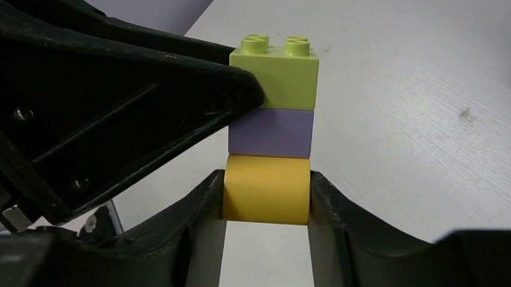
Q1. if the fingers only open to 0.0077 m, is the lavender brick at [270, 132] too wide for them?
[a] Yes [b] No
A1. a

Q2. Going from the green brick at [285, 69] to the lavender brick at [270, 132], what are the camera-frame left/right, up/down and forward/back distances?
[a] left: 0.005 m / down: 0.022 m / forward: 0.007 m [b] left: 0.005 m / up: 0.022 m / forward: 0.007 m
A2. a

